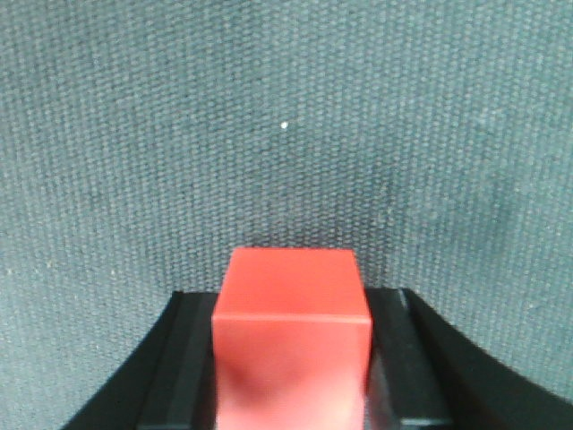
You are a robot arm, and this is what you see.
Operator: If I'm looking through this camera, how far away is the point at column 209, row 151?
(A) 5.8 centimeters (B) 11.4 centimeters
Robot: B
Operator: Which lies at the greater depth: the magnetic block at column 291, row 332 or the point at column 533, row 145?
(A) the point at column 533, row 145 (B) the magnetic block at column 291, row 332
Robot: A
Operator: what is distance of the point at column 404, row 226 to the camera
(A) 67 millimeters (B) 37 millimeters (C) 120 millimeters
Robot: C
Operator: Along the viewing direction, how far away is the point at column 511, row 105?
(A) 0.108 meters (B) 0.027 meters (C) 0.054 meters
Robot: A
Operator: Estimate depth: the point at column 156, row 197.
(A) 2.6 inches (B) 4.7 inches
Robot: B
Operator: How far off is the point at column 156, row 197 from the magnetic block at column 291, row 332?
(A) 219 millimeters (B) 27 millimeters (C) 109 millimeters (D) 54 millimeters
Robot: D
